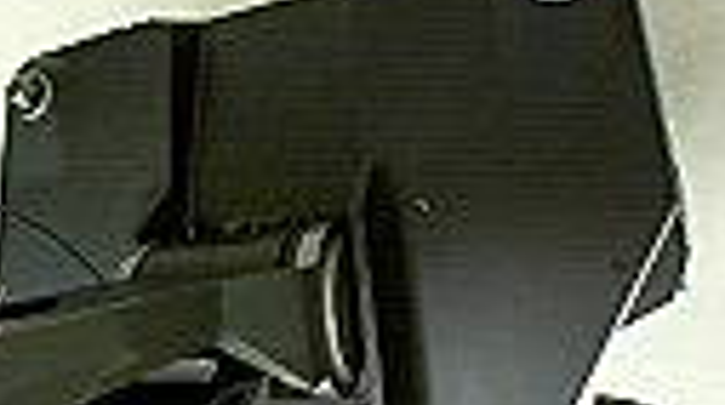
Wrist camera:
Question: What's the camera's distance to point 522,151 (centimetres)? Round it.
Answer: 39 centimeters

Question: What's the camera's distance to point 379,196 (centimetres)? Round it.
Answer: 41 centimeters

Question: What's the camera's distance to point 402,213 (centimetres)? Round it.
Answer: 41 centimeters

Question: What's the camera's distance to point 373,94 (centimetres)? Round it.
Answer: 43 centimeters

